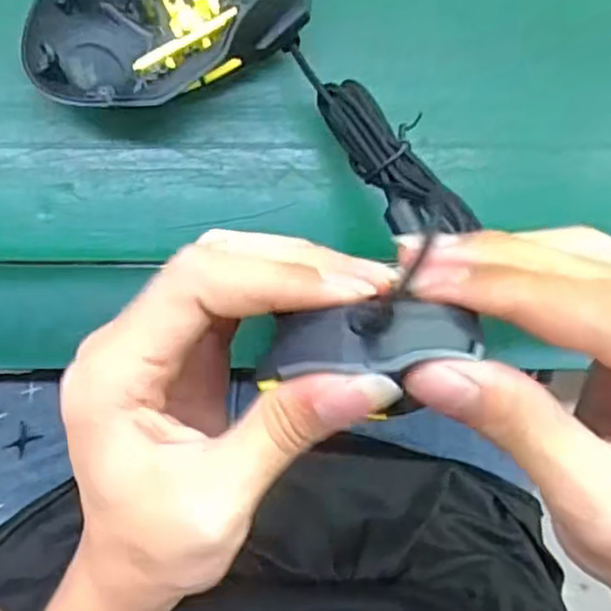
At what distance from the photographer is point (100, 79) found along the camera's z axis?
0.997ft

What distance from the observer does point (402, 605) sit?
1.003ft

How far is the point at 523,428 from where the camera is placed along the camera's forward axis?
17.8 centimetres

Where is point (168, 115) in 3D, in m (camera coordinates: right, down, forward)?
(-0.064, -0.086, 0.317)

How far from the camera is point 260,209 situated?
327 millimetres

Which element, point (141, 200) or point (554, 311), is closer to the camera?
point (554, 311)

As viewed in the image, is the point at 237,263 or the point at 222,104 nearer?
the point at 237,263

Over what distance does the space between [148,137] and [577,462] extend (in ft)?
0.757

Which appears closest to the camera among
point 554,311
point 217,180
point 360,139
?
point 554,311

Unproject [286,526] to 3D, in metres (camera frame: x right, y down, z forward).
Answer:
(-0.010, 0.116, 0.346)

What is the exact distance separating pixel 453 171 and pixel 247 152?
0.097 m

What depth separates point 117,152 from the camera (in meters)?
0.316

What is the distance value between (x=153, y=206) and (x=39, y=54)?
0.258 ft

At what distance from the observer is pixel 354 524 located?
35.7 centimetres

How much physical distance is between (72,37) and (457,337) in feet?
0.718

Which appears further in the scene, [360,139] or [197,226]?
[197,226]

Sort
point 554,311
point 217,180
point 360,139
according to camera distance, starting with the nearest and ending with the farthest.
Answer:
point 554,311 → point 360,139 → point 217,180

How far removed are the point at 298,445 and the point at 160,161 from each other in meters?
0.183

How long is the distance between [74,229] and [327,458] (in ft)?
0.608

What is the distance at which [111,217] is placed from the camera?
0.318 m

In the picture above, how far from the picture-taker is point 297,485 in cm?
36.5

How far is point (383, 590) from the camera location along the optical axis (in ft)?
1.049

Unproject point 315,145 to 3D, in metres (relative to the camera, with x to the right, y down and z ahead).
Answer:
(0.003, -0.073, 0.330)
